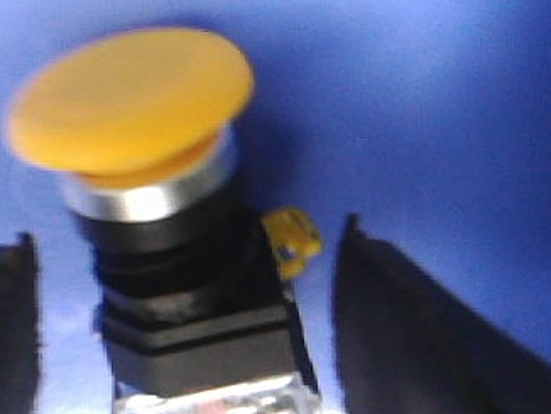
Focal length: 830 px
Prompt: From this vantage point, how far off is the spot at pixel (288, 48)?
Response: 0.138 m

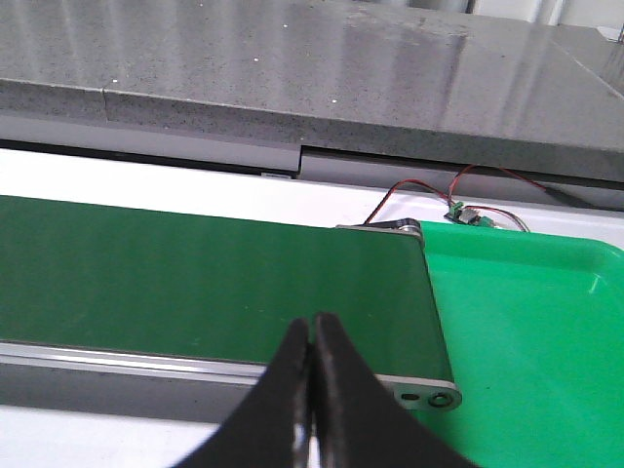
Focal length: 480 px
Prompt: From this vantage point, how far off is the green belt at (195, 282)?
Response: 0.355 m

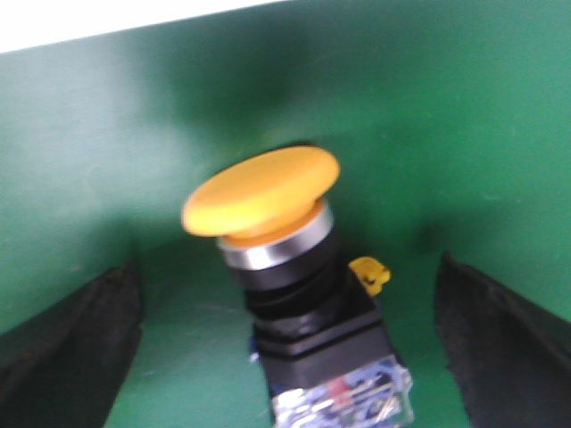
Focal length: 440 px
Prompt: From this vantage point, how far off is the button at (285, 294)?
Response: 0.091 m

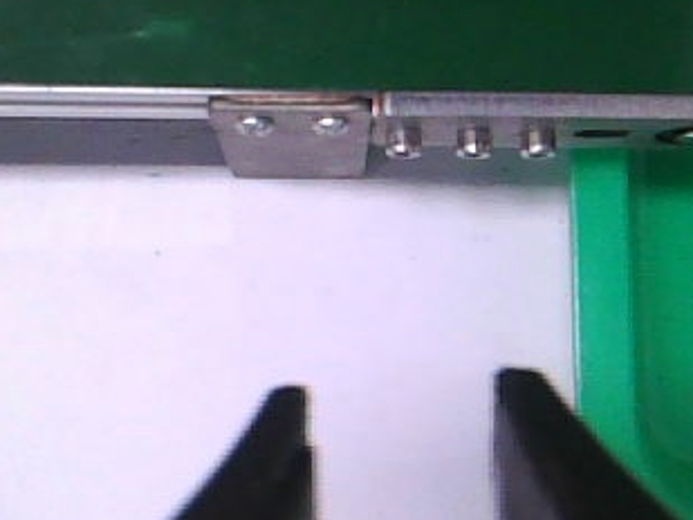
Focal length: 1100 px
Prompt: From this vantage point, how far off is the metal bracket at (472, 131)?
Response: 0.228 m

